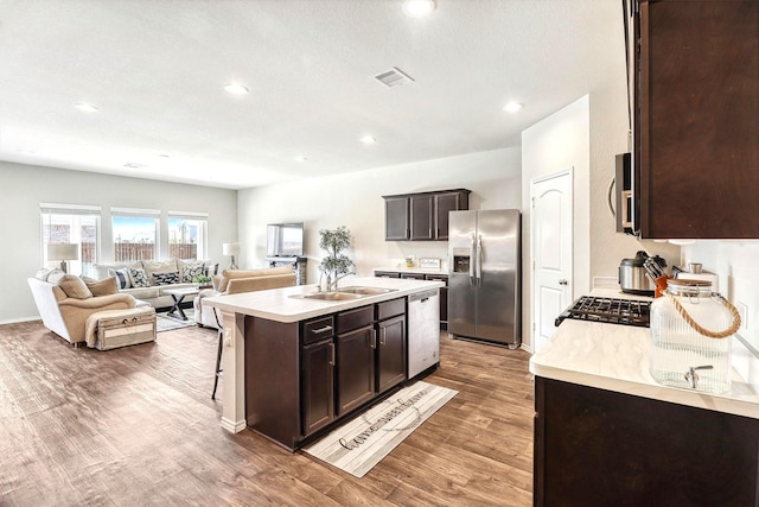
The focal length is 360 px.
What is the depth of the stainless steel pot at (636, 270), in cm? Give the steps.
Edge pixels: (639, 250), (639, 295)
Actual size: about 32.8 cm
Size in pixels = 295 - 250 = 45 px
Distance = focal length * actual size / size in pixels = 360 * 32.8 / 45 = 262.4 cm
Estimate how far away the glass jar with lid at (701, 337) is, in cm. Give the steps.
Edge pixels: (701, 281), (701, 392)
Actual size: about 31.7 cm
Size in pixels = 392 - 281 = 111 px
Distance = focal length * actual size / size in pixels = 360 * 31.7 / 111 = 102.8 cm
